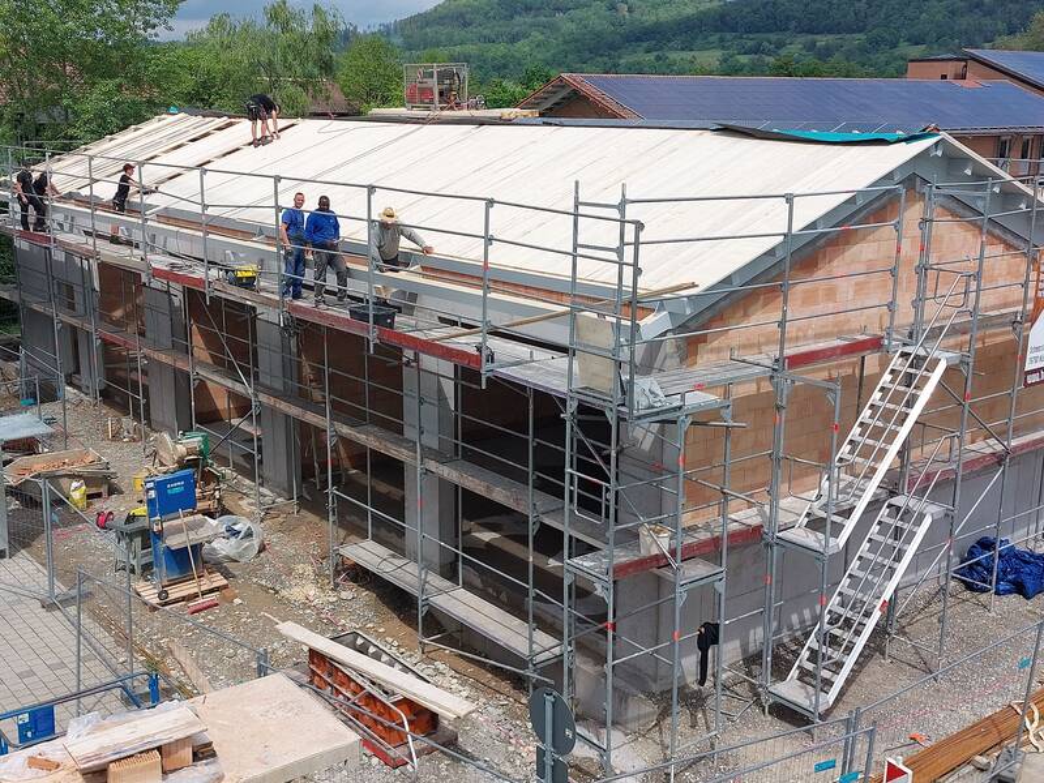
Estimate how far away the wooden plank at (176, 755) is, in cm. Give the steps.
Edge pixels: (161, 760), (193, 750)
Actual span ~ 23.1 cm
Apparent span = sqrt((193 - 161)**2 + (760 - 750)**2) = 34 px
Focal length ~ 1100 px
Distance from the camera = focal length * actual span / apparent span = 1100 * 23.1 / 34 = 747.4 cm
